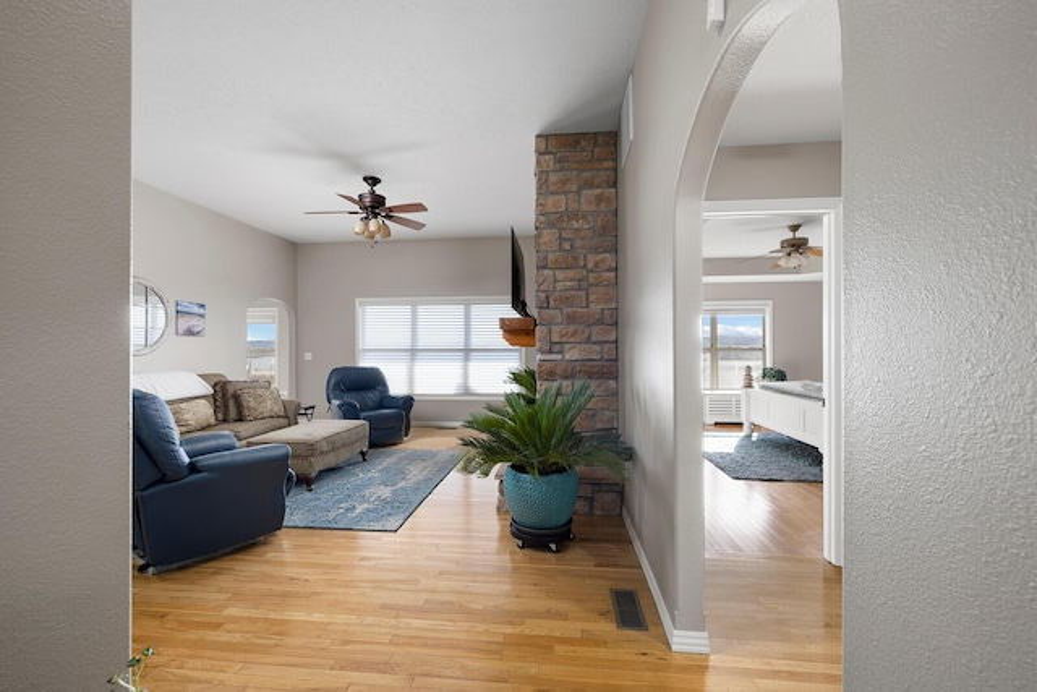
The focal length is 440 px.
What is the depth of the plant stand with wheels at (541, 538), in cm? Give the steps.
Endpoints: (510, 534), (574, 536)
True span ≈ 36.5 cm
Span in pixels = √((574 - 510)² + (536 - 534)²) = 64 px
Depth = focal length · true span / span in pixels = 440 · 36.5 / 64 = 250.9 cm
